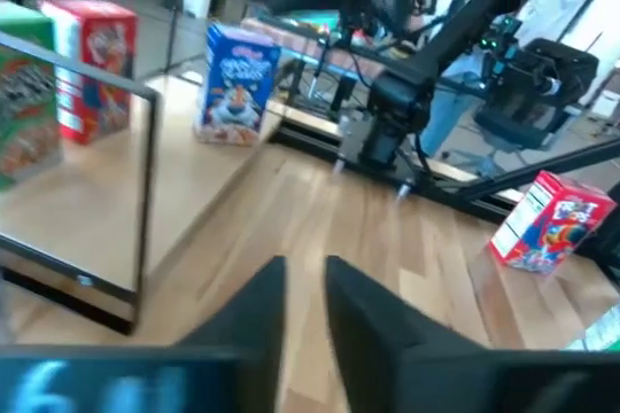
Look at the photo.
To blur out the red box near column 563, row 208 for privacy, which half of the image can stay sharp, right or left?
left
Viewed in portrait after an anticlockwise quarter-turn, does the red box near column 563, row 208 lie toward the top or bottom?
top
